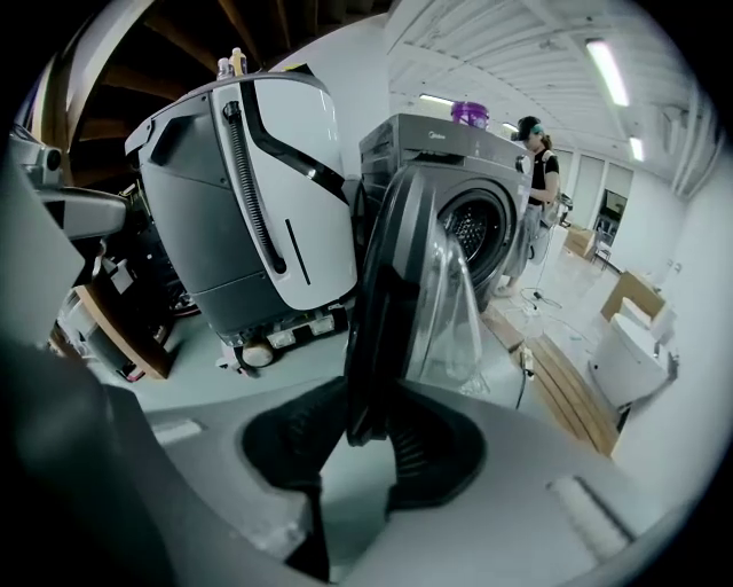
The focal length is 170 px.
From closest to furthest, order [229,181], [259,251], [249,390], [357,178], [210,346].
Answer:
[229,181] → [259,251] → [249,390] → [210,346] → [357,178]

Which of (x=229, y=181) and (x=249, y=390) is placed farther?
(x=249, y=390)

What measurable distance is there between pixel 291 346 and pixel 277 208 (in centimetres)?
64.2

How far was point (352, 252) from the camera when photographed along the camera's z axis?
699 millimetres

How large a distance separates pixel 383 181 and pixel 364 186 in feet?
1.010

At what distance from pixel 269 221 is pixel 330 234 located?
0.204m

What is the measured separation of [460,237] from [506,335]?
61.2 centimetres

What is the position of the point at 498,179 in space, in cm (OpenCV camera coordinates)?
(42.8, -37.1, 42.2)

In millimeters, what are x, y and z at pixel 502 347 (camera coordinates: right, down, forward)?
(693, 282, 736)

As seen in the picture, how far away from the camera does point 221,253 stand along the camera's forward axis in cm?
42.4

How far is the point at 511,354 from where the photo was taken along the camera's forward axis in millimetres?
768

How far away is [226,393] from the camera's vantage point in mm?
601

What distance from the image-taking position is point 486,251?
0.662 meters

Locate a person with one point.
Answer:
[538,159]

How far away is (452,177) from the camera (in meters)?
0.406

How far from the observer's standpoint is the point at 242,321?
564 millimetres

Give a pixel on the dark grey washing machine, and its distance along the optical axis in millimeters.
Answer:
(452, 155), 369 millimeters

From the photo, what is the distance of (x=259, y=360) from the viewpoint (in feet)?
2.239
